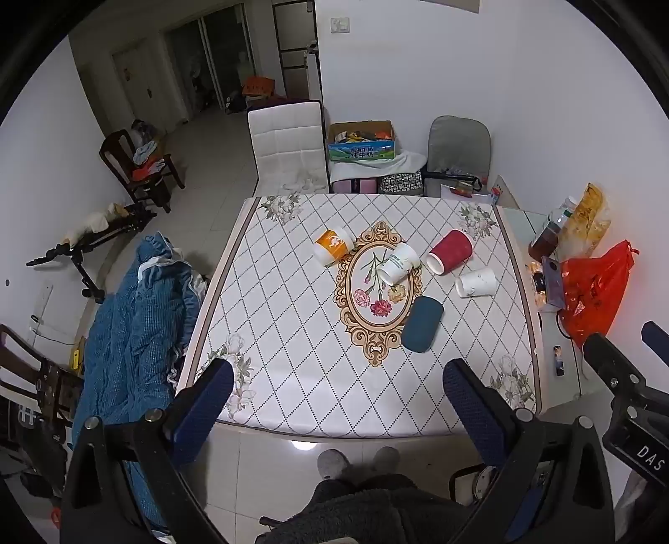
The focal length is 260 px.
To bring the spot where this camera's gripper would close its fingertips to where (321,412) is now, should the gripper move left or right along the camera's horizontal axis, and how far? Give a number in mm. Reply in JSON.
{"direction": "left", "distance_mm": 29}

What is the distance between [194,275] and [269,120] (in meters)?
0.87

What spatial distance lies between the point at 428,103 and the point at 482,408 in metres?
1.47

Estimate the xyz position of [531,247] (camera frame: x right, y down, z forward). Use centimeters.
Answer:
(60.7, -11.5, 62.5)

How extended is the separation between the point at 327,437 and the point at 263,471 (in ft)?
2.63

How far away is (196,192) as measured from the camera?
81.62 inches

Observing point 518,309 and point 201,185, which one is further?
point 201,185

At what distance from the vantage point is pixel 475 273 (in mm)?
542

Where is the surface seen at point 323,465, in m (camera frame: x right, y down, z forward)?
(-0.058, 0.789, 0.918)

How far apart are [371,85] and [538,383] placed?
1.42 m

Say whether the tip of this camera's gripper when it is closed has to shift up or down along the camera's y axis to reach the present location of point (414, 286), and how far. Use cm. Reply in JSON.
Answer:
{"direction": "up", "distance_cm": 3.0}

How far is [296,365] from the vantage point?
51.6 cm

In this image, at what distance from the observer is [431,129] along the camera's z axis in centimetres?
114.7

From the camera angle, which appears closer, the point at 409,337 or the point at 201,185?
the point at 409,337

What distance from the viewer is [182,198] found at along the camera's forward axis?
2.05 m

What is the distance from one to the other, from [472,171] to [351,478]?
1690mm

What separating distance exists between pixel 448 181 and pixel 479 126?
15.58 inches

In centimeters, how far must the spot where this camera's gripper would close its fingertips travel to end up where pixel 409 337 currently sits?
38.5

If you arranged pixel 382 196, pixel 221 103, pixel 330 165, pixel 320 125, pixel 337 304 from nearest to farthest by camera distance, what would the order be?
1. pixel 337 304
2. pixel 382 196
3. pixel 320 125
4. pixel 330 165
5. pixel 221 103

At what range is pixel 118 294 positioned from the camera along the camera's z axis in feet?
3.06

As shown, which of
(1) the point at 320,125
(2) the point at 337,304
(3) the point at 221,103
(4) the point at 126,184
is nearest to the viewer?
(2) the point at 337,304

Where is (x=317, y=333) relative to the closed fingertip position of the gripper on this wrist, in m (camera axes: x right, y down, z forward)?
(-0.042, 0.072, 0.422)

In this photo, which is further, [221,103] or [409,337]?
[221,103]

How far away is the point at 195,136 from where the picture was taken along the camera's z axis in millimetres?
2884

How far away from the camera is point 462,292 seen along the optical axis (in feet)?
1.82

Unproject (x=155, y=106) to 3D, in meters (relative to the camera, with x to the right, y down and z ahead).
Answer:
(-3.016, -2.952, 2.670)

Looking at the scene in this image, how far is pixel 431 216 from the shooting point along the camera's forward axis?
72.5cm
